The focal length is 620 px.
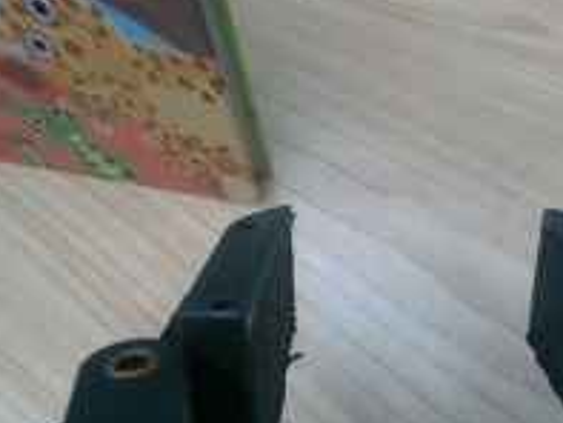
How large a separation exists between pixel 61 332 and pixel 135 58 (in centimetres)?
7.5

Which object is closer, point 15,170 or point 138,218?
point 138,218

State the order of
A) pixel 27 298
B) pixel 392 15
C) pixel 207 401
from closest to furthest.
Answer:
pixel 207 401, pixel 27 298, pixel 392 15

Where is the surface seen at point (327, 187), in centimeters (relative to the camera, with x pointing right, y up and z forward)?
(1.5, 0.7, 19.0)

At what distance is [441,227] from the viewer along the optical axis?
17.5cm

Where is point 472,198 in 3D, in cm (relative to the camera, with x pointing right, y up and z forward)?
(5.7, 0.4, 17.9)

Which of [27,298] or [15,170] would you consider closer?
[27,298]

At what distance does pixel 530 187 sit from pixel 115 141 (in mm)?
123

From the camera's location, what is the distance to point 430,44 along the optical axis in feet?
0.731

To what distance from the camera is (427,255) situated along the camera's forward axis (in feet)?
0.557

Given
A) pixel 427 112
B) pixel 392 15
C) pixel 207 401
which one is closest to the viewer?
pixel 207 401

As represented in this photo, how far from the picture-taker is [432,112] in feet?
0.665

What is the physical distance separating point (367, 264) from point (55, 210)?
0.099m

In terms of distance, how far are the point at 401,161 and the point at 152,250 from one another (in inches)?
3.13

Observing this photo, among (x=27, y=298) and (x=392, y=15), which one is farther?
(x=392, y=15)

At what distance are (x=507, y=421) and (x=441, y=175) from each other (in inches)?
3.01

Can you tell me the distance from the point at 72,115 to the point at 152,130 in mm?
25

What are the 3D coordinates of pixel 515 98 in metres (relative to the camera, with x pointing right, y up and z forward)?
(0.078, 0.038, 0.201)

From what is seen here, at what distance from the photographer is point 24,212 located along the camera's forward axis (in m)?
0.202

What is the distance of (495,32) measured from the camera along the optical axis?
0.222 meters

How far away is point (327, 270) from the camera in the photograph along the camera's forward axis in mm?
172

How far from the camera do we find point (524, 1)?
23.0 cm

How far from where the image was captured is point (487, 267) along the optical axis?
0.540ft
